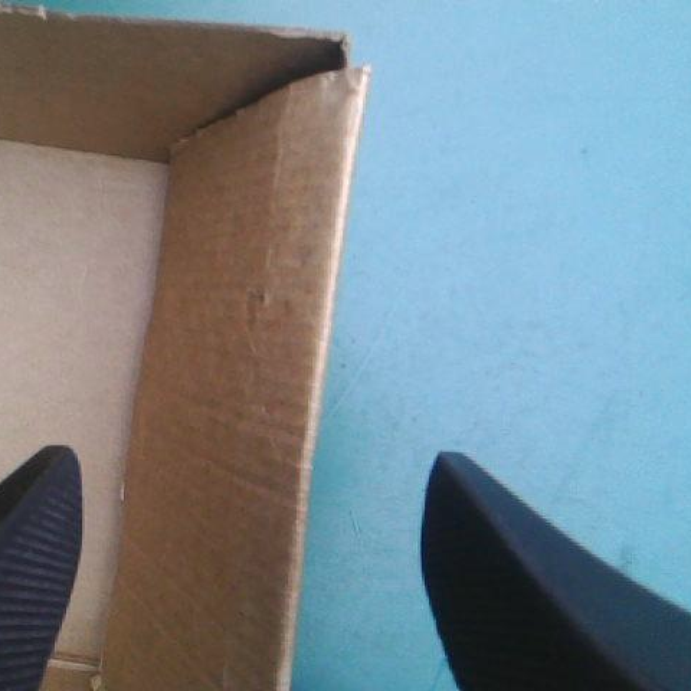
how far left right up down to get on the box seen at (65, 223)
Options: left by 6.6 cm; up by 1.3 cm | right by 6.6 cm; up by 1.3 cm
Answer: left by 6.6 cm; up by 1.3 cm
